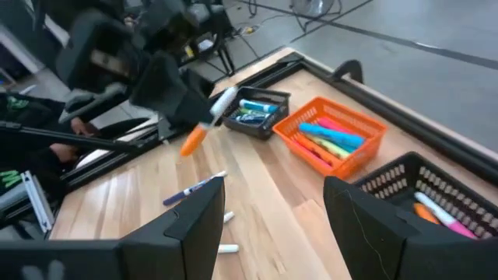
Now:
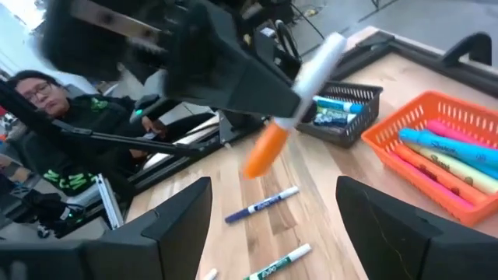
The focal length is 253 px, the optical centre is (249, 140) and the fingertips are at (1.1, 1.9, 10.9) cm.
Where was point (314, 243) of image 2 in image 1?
[237, 211]
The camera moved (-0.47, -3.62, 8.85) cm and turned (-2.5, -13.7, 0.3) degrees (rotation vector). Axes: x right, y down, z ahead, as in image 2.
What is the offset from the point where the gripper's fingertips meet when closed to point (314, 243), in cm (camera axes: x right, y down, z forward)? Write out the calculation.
Match in image 1: (237, 211)
Lens distortion: small
With the camera's turn undone = (237, 211) rotated by (2.5, 13.7, -0.3) degrees = (298, 200)
Shift in y = 200 - 243 = -43 px
Pixels from centre = 200 - 140 = 60 px
Depth = (focal length * move down - pixels from centre * move ahead) / shift = (253 * (-3.62) - 60 * 8.85) / (-43) = (-915.86 - 531) / (-43) = -1446.86 / (-43) = 33.6 cm
Right of the camera = (x - centre x) * depth / focal length = (314 - 249) * 33.6 / 253 = 8.6 cm
Down from the camera = (y - centre y) * depth / focal length = (243 - 140) * 33.6 / 253 = 13.7 cm
Offset = (right, down, depth) - fingertips = (8.6, 13.7, 33.6) - (1.1, 1.9, 10.9) = (7.5, 11.8, 22.7) cm
Between the fingers? no
